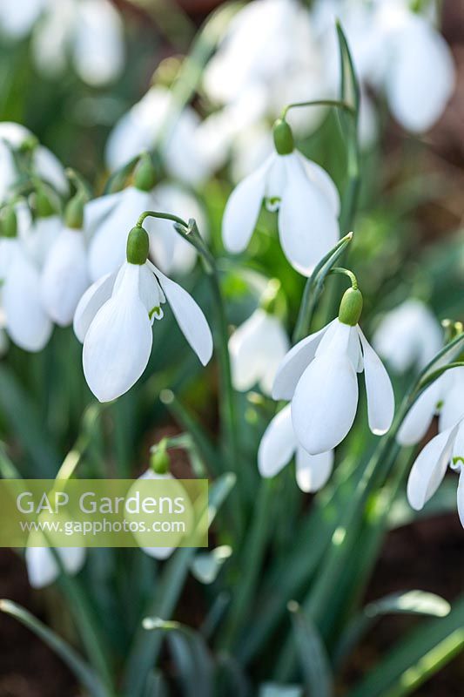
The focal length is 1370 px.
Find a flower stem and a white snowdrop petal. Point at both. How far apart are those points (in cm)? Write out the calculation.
Flower stem: pixel (220, 333), depth: about 30.2 cm
White snowdrop petal: pixel (117, 341), depth: about 25.6 cm
Gap in the image plane: about 1.9 cm
Depth gap = 30.2 - 25.6 = 4.6 cm
Distance = sqrt(gap in the image plane^2 + depth gap^2) = sqrt(1.9^2 + 4.6^2) = 5.0 cm
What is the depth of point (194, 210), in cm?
45.0
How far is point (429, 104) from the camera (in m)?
0.418
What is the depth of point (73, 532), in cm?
32.8
